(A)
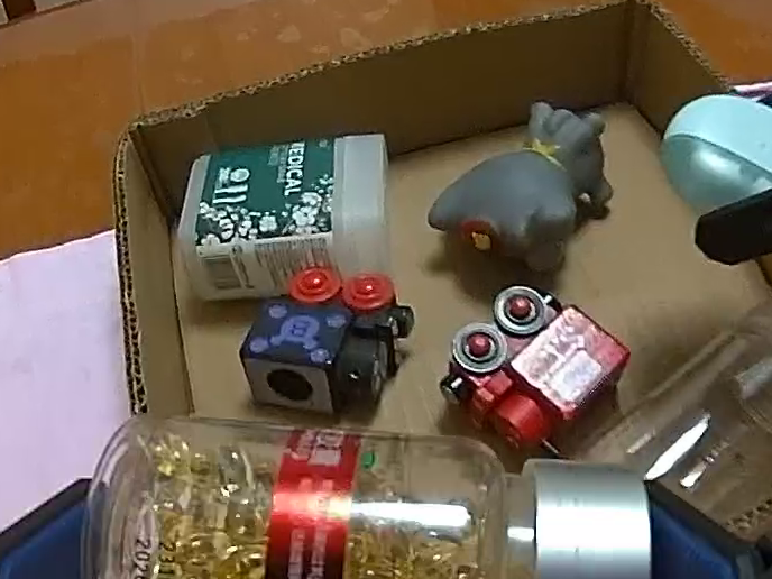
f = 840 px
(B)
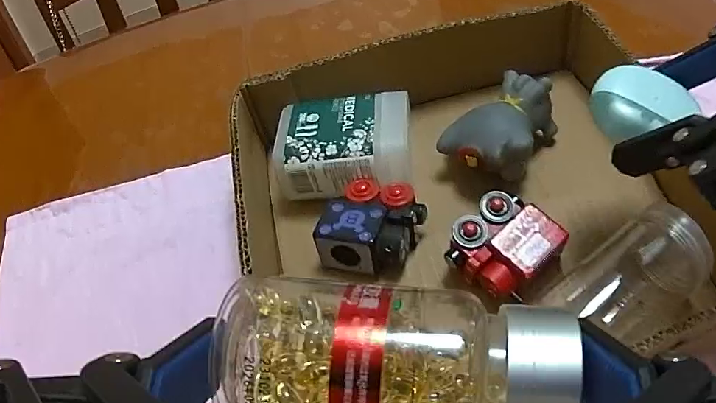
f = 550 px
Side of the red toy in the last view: right.
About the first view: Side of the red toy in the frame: right.
